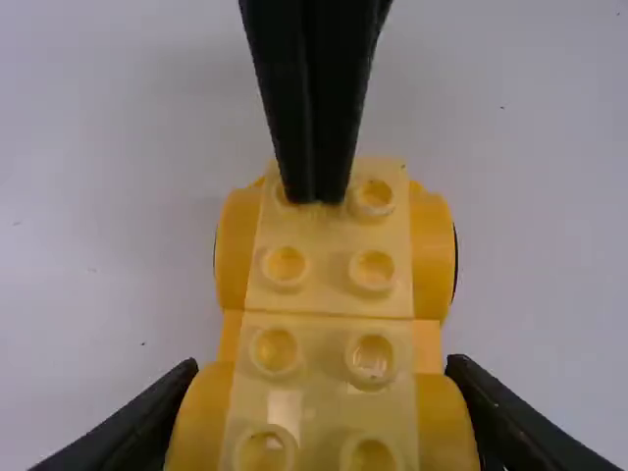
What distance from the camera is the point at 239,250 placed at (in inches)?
3.43

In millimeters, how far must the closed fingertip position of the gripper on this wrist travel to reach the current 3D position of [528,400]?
55

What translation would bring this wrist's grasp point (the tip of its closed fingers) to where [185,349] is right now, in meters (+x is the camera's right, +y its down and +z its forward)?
(-0.039, -0.003, 0.014)

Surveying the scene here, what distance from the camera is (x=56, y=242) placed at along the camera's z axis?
126 mm

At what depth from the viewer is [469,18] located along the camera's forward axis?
17.9 cm

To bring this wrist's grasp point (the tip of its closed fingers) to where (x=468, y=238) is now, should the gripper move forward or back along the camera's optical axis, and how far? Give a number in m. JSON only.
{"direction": "forward", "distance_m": 0.029}

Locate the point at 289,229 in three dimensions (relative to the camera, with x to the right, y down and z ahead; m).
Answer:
(-0.007, -0.002, 0.078)

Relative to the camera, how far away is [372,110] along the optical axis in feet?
0.497

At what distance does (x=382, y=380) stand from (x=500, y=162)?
0.105m

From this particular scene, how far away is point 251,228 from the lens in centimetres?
8.8

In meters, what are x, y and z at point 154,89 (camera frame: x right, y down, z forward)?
(-0.071, -0.063, 0.160)

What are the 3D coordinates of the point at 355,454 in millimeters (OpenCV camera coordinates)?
(5, 35, 62)

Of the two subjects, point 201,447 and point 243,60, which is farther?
point 243,60

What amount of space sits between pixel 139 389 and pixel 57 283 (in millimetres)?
46

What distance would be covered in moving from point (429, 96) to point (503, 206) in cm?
5.6

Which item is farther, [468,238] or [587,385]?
[468,238]

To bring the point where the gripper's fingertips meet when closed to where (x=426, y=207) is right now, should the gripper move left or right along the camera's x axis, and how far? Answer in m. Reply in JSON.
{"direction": "right", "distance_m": 0.024}

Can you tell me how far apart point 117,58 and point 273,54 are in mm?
154

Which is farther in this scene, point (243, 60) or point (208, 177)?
point (243, 60)

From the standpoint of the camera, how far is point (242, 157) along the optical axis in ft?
0.464

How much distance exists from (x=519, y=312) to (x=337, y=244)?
2.70 inches

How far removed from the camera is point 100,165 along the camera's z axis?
0.141 meters

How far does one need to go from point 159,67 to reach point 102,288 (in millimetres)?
103

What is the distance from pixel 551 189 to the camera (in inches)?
5.19

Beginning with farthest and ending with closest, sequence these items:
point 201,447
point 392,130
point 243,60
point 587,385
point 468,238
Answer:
point 243,60 > point 392,130 > point 468,238 > point 587,385 > point 201,447

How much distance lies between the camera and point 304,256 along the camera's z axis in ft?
0.247

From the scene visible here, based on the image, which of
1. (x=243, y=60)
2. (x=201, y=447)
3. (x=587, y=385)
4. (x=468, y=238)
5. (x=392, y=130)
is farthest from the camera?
(x=243, y=60)
